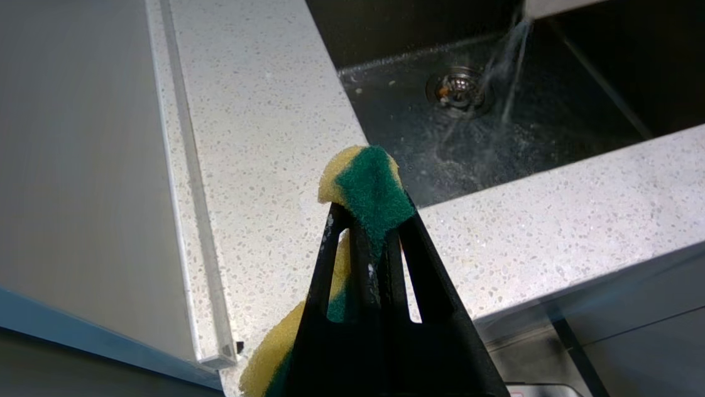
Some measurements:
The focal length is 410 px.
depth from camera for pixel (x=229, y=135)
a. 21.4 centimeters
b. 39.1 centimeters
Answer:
b. 39.1 centimeters
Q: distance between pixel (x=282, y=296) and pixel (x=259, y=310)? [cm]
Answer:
2.1 centimeters
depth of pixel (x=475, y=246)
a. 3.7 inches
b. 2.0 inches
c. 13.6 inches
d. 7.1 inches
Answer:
c. 13.6 inches
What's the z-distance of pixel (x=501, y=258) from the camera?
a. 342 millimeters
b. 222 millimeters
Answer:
a. 342 millimeters
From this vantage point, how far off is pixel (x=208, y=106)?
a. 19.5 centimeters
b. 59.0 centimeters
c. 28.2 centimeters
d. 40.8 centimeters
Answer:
d. 40.8 centimeters
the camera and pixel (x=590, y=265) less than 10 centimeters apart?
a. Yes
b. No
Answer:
b. No
